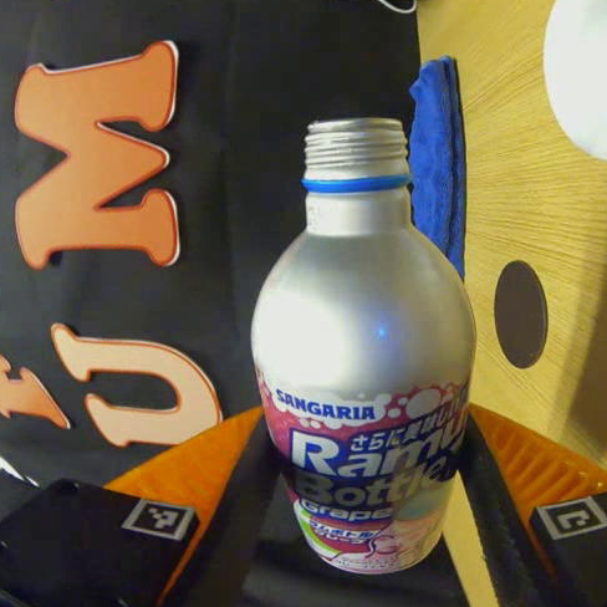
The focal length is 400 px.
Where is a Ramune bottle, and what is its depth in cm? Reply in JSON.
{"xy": [363, 353], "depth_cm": 8.8}
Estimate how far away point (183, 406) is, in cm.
53.7
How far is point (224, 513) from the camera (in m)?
0.073
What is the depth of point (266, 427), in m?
0.120
